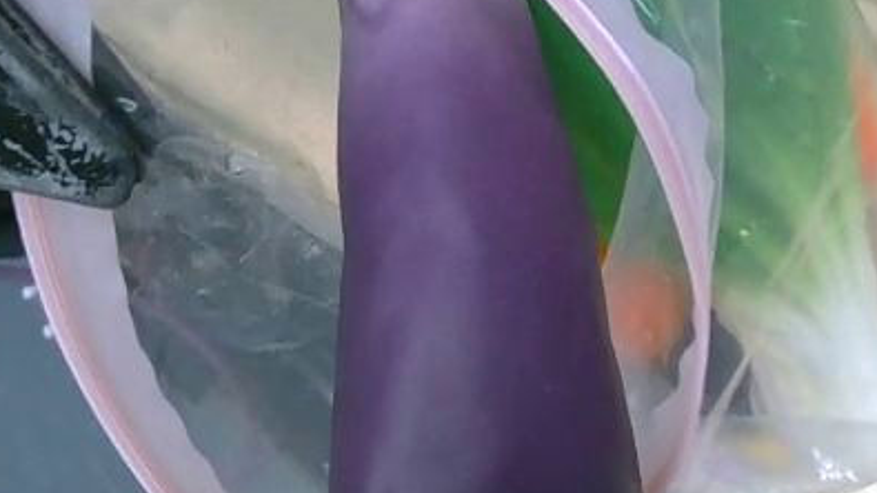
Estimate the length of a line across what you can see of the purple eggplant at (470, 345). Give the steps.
Physical size ≈ 4.0 cm
Endpoints: (339, 348), (610, 343)
Apparent size = sqrt((610 - 339)^2 + (348 - 343)^2) = 271 px
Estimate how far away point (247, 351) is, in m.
0.179
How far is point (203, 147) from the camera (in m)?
0.156
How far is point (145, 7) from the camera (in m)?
0.147
